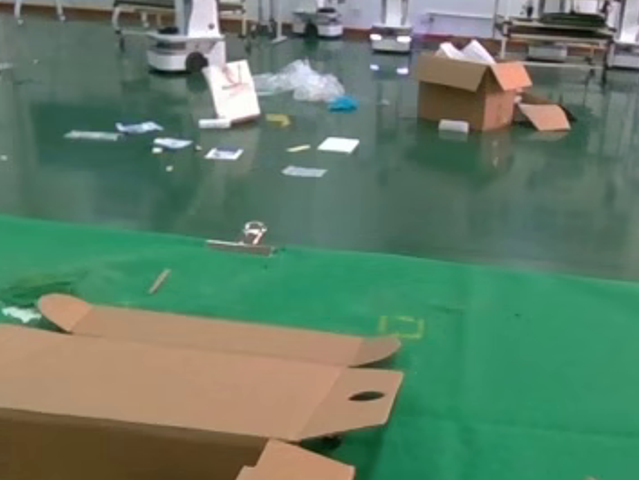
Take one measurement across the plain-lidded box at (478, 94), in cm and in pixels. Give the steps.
Physical span ≈ 59.0 cm
Edge pixels: (419, 89), (514, 98)
Apparent span = √((514 - 419)² + (98 - 89)²) = 95 px
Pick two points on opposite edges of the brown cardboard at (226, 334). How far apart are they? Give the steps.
Physical span ≈ 29.6 cm
Edge pixels: (41, 311), (390, 355)
Apparent span = √((390 - 41)² + (355 - 311)²) = 352 px
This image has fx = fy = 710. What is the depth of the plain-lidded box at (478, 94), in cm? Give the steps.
Distance = focal length · physical span / apparent span = 710 · 59.0 / 95 = 440.9 cm
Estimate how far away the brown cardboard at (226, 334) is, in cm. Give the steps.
Distance = focal length · physical span / apparent span = 710 · 29.6 / 352 = 59.7 cm
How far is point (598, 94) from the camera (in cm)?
518.9
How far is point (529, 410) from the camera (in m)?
0.526
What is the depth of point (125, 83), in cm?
476.4
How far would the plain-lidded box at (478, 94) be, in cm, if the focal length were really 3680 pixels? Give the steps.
Distance = focal length · physical span / apparent span = 3680 · 59.0 / 95 = 2285.5 cm
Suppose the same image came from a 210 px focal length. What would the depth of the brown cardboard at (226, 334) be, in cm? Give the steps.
Distance = focal length · physical span / apparent span = 210 · 29.6 / 352 = 17.7 cm
